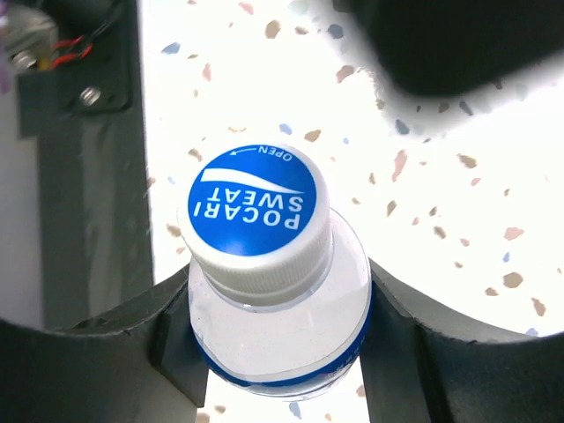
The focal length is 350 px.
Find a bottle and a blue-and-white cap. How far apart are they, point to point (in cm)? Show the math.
Bottle: pixel (280, 281), depth ≈ 6.7 cm
Blue-and-white cap: pixel (253, 215), depth ≈ 6.3 cm
Difference in the image plane ≈ 1.4 cm
Depth difference = 6.7 - 6.3 = 0.4 cm
Distance = √(difference in the image plane² + depth difference²) = √(1.4² + 0.4²) = 1.5 cm
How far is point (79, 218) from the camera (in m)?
0.329
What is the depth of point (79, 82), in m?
0.335
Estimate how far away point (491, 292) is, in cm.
29.9
